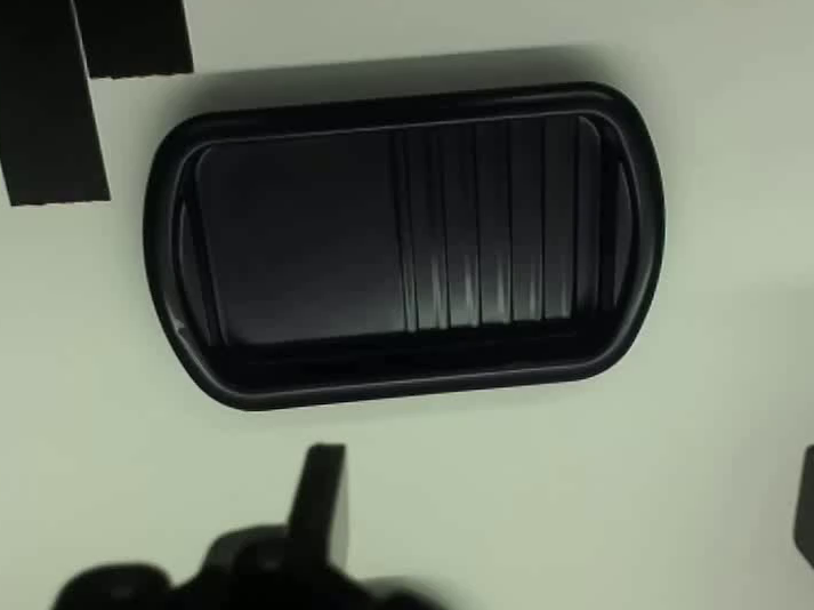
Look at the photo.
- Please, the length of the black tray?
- 10.2 in
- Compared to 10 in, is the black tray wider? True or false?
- false
